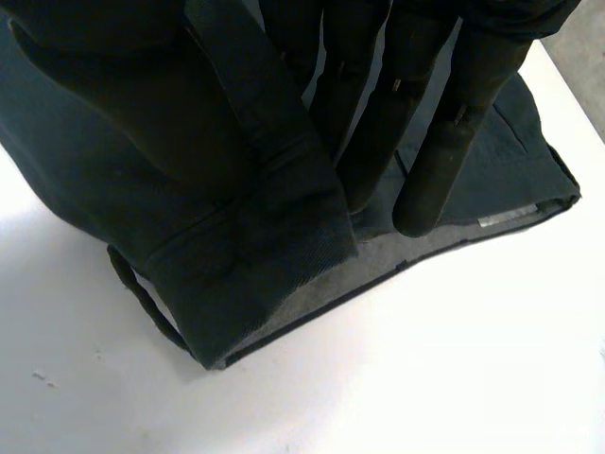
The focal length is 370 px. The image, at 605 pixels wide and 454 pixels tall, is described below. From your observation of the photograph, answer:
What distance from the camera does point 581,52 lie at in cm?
58.1

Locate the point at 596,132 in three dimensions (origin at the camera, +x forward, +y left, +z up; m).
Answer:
(0.580, -0.467, 0.143)

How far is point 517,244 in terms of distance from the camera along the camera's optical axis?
0.984ft

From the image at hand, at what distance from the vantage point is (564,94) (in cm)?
57.9

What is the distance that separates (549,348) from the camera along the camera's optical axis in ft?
0.87

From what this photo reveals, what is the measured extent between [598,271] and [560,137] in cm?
22.7

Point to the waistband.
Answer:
(266, 274)

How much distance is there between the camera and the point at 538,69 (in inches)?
22.18

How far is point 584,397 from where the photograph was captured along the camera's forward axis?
0.871 ft

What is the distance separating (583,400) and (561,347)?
3.6cm

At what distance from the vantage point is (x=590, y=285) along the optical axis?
33.8cm

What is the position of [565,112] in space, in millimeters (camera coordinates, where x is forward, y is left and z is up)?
(550, -398, 167)

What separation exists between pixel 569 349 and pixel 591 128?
0.46 meters

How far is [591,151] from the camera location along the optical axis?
1.742ft
